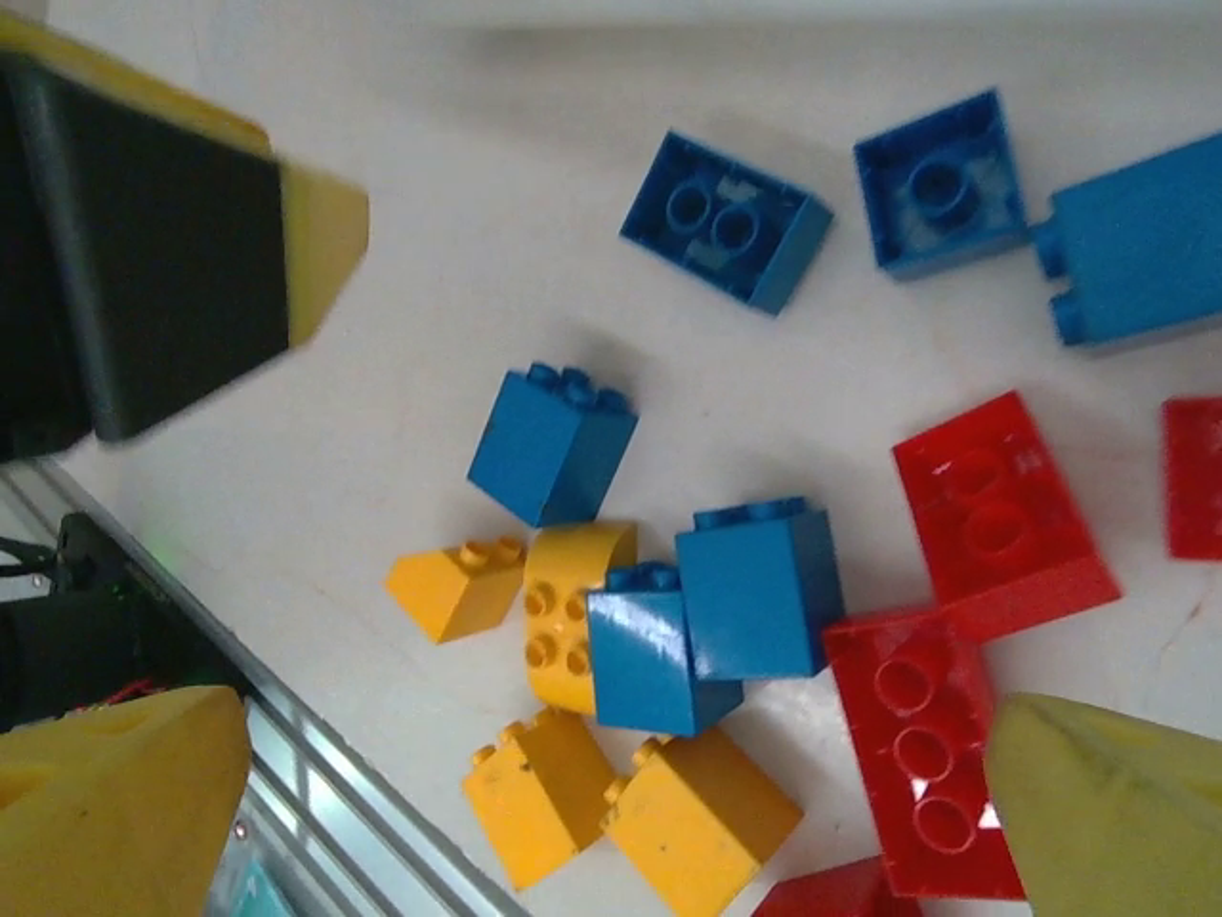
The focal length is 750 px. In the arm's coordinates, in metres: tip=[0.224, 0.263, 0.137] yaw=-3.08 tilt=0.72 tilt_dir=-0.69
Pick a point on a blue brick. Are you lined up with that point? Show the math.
Blue brick: at (739, 228)
Spot straight below the gripper: (872, 587)
Error right in the image ≈ -0.031 m
Error up in the image ≈ 0.095 m
Image right, in the arm's axes = (cos(yaw), sin(yaw)) = (cos(-3.08), sin(-3.08)) = (-0.998, -0.062)
Image up, in the arm's axes = (-sin(yaw), cos(yaw)) = (0.062, -0.998)
Move = error right × image right + error up × image up = -0.031 × (-0.998, -0.062) + 0.095 × (0.062, -0.998) = (0.037, -0.093) m
Target = tip + move = (0.224, 0.263) + (0.037, -0.093) = (0.261, 0.170) m
Distance to move = √(0.037² + (-0.093)²) = 0.100 m
Lined up (within 0.02 m)? 0.100 ≥ 0.02, so no
